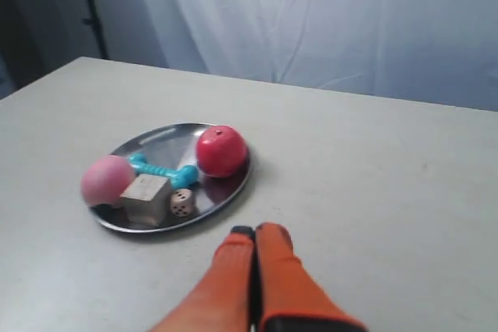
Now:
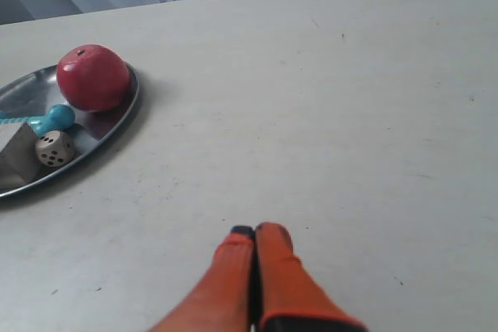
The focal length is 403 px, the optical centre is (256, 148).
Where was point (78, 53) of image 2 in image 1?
[216, 133]
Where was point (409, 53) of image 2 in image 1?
[481, 203]
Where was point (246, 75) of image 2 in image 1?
[338, 179]
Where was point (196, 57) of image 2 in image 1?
[298, 148]
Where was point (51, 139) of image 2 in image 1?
[183, 196]
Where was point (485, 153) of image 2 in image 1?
out of view
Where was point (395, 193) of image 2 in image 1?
[442, 329]
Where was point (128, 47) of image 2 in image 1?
[244, 120]
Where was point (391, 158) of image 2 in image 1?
[445, 297]
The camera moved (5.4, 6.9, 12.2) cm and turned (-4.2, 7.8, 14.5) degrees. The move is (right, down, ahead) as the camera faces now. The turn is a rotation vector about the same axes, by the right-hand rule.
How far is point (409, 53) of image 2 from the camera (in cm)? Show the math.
Match in image 1: (481, 203)
Lens distortion: small
With the camera's turn undone = (481, 203) rotated by (4.2, -7.8, -14.5) degrees = (416, 123)
Disparity in y = 123 − 53 = 70 px
Pixels from centre = 123 − 148 = -25 px
Depth = (focal length × move down − pixels from centre × move ahead) / disparity = (403 × 6.9 − (-25) × 12.2) / 70 = (2780.7 − (-305)) / 70 = 3085.7 / 70 = 44.1 cm
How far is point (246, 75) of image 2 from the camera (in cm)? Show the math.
Match in image 1: (338, 179)
Lens distortion: small
With the camera's turn undone = (338, 179) rotated by (4.2, -7.8, -14.5) degrees = (284, 135)
Disparity in y = 135 − 75 = 60 px
Pixels from centre = 135 − 148 = -13 px
Depth = (focal length × move down − pixels from centre × move ahead) / disparity = (403 × 6.9 − (-13) × 12.2) / 60 = (2780.7 − (-158.6)) / 60 = 2939.3 / 60 = 49.0 cm
